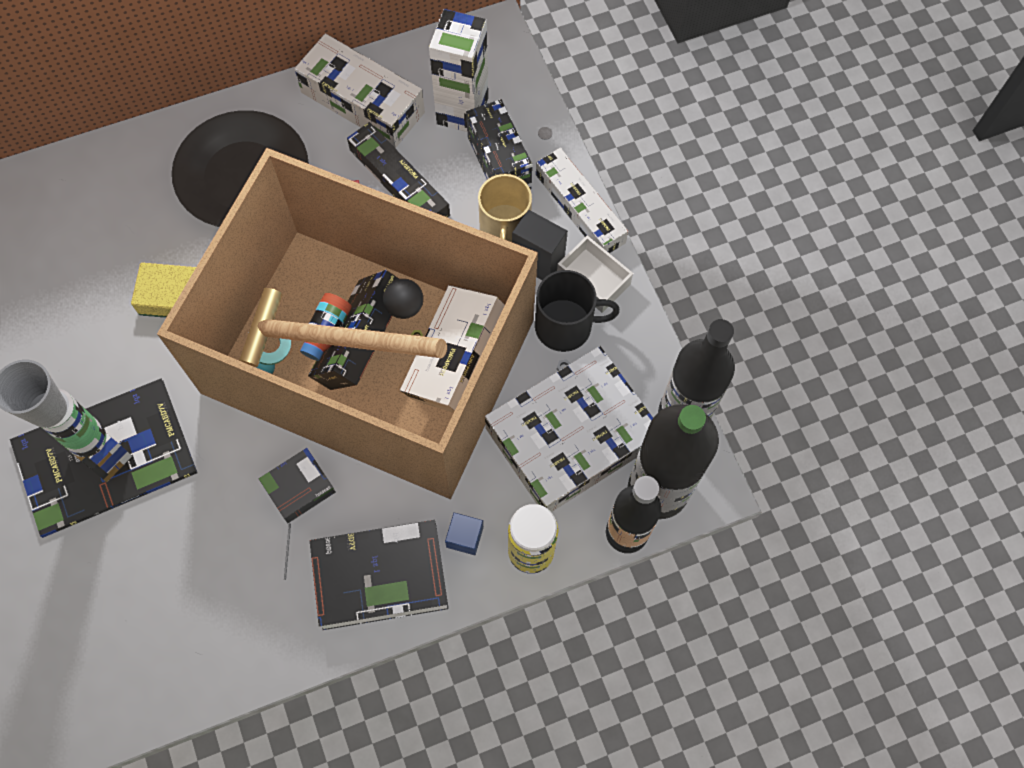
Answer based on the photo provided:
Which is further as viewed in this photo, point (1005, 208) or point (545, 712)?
point (1005, 208)

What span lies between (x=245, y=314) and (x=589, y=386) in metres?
0.519

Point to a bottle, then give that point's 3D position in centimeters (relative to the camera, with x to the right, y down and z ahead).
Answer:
(326, 316), at (-26.1, -9.5, 158.7)

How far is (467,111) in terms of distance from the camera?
1726 millimetres

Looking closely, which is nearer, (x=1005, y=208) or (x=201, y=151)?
(x=201, y=151)

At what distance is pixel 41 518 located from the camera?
1562mm

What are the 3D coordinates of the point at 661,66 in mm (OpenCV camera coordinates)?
(377, -800, 2836)

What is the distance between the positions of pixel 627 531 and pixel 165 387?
27.80 inches

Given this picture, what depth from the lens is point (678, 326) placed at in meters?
2.583

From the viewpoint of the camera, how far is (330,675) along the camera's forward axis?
59.02 inches

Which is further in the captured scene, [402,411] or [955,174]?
[955,174]

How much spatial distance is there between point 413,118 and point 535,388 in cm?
50.9

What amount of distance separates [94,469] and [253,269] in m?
0.355

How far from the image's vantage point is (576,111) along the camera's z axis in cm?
278.7

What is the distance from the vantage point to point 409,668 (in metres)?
2.309

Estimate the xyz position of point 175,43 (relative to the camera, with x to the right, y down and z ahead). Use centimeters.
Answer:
(-50.6, -51.2, 169.3)

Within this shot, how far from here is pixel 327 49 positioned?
1.776m

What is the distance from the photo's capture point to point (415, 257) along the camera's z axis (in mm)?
1631
